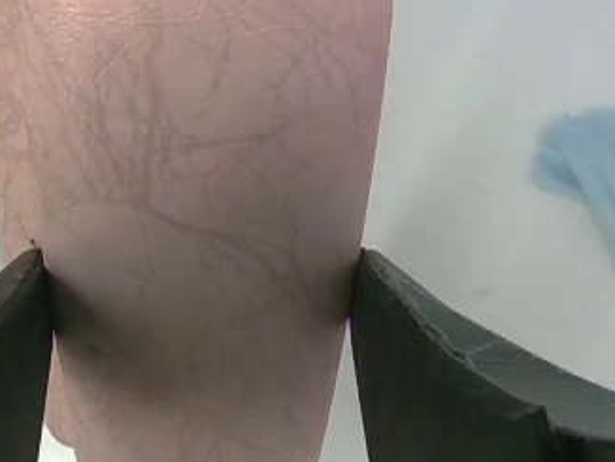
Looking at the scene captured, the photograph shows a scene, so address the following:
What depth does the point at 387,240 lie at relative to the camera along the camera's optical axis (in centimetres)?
40.8

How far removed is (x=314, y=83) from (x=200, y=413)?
63 mm

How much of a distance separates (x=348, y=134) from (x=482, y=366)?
0.046 metres

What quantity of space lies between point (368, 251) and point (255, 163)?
3.9 centimetres

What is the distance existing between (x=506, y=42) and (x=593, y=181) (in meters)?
0.094

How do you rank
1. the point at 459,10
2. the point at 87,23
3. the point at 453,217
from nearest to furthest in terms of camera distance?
1. the point at 87,23
2. the point at 453,217
3. the point at 459,10

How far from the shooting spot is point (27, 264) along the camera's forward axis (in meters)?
0.127

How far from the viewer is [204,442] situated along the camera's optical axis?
5.43 inches

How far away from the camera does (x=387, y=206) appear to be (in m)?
0.412

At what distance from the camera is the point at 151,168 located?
0.373 feet

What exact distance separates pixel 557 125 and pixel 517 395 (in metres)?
0.362

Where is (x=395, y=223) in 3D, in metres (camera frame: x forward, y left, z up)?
(0.409, -0.046, 0.005)

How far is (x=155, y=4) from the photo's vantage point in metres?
0.104

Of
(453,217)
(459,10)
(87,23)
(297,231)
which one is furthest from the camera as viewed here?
(459,10)

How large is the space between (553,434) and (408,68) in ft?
1.250

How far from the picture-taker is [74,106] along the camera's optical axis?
0.110m

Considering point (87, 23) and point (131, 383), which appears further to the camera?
point (131, 383)

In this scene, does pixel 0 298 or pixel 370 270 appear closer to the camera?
pixel 0 298

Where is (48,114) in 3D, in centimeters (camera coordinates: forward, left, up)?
(11.3, 4.2, 1.9)

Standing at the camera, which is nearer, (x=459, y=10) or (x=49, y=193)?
(x=49, y=193)

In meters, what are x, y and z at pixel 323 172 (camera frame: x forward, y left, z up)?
(0.122, -0.002, 0.010)

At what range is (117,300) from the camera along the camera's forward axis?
125 millimetres

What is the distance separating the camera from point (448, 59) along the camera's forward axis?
16.95 inches
